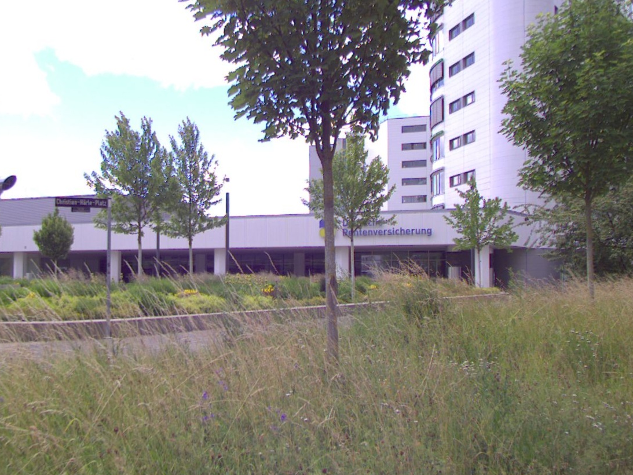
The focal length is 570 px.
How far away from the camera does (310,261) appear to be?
6104cm

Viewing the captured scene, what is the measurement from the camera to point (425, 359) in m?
7.35

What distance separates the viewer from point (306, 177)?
71.8ft

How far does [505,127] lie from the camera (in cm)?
1326

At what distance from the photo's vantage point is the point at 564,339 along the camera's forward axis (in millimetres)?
7775

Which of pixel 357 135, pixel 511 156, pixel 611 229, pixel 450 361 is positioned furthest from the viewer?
pixel 511 156

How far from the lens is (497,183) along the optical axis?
162ft

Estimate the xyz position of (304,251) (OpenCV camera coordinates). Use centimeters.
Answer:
(-121, 128, 5392)

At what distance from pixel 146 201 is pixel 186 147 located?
3.71 meters

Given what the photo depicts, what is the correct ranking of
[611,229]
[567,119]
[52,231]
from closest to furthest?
1. [567,119]
2. [611,229]
3. [52,231]

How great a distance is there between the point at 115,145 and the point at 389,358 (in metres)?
15.1

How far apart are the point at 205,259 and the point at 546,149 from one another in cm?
4549

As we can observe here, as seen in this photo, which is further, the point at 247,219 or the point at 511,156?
the point at 511,156

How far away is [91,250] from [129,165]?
3403 cm

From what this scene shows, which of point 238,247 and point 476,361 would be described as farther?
point 238,247

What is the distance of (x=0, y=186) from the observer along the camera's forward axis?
201ft

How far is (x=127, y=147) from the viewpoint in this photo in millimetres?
18955

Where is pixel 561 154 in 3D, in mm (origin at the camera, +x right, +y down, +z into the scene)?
(4841, -1590, 12641)

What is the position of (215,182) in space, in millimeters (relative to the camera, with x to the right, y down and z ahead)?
(-3995, -2093, 22348)

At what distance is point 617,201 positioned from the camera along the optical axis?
19.5m

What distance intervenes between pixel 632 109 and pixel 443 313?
21.0 ft

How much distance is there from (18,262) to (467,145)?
41.4 metres

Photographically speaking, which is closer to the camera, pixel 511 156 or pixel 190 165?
pixel 190 165
